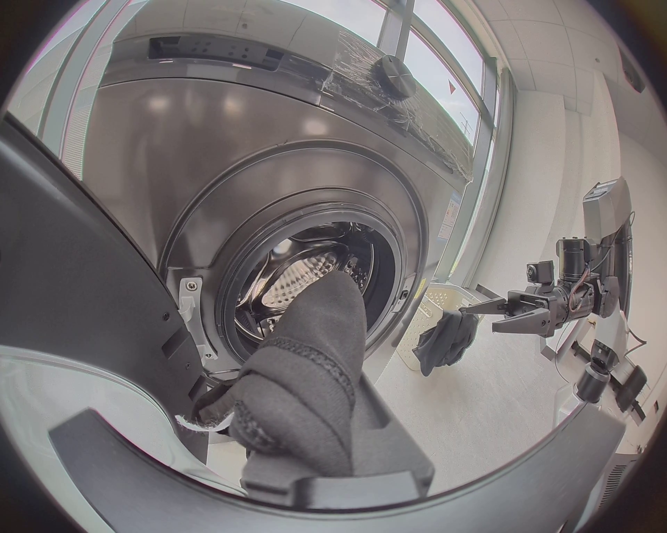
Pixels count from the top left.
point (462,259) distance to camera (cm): 178.3
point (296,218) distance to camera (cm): 18.5
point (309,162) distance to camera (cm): 16.6
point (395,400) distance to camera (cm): 57.6
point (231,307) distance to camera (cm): 19.0
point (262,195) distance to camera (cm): 16.0
